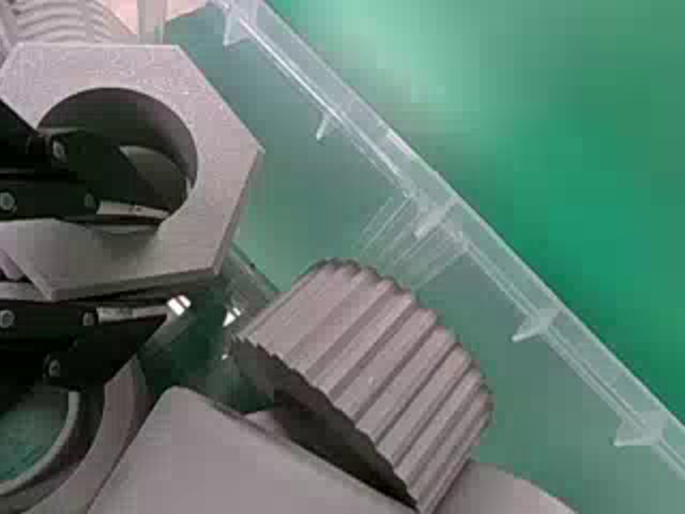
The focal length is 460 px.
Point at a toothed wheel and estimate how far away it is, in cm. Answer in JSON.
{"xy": [345, 350], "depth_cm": 15.4}
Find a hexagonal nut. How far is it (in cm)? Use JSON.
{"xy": [148, 91], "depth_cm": 14.9}
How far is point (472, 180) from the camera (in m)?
0.349
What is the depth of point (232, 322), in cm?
24.8
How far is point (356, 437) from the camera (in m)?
0.150
